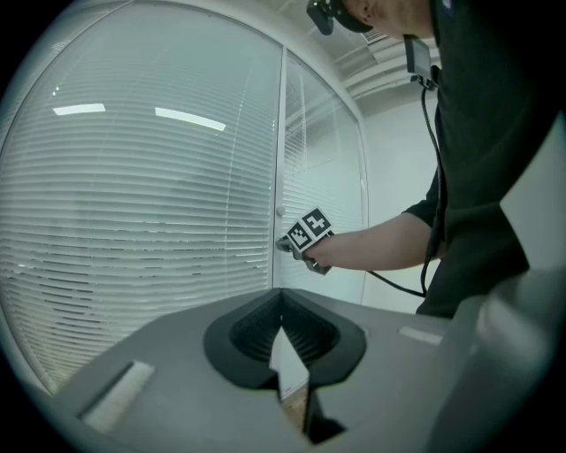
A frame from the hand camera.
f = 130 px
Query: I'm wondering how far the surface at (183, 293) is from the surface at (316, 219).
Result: 0.370 m
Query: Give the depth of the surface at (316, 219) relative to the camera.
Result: 0.283 m
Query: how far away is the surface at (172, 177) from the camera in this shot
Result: 0.253 m
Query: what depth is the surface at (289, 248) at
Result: 0.360 m
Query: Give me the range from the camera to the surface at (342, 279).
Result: 0.731 m
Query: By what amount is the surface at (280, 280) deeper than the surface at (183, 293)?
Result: 0.185 m
